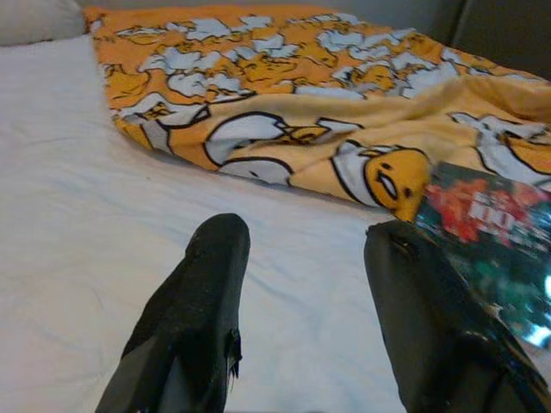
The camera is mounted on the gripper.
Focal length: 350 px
Prompt: which one is more distant point (83,327) or the book at pixel (492,231)
Response: book at pixel (492,231)

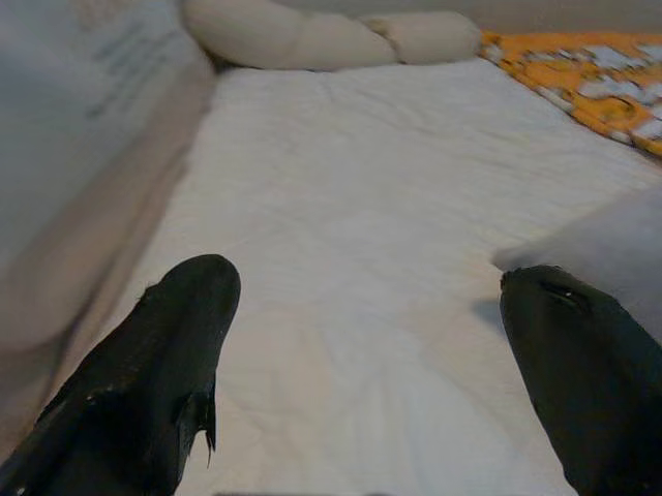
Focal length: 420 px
Prompt: which one is more distant point (193,407) or point (118,25)
Response: point (118,25)

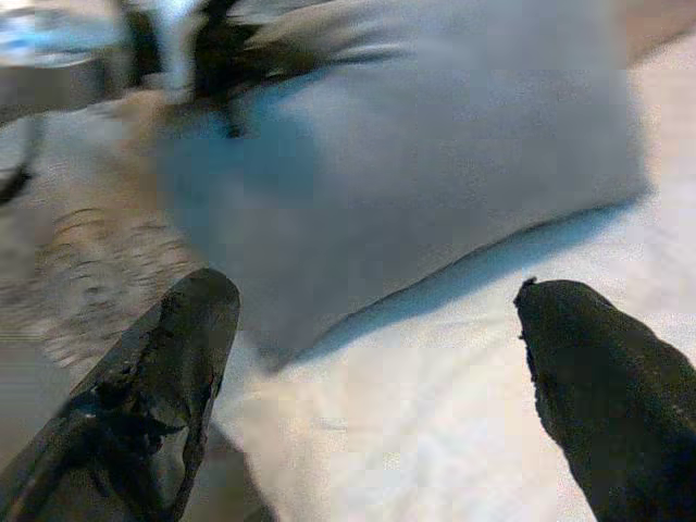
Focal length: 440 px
Prompt: which one is more distant point (561,347) or the grey pillow at pixel (412,152)
Response: grey pillow at pixel (412,152)

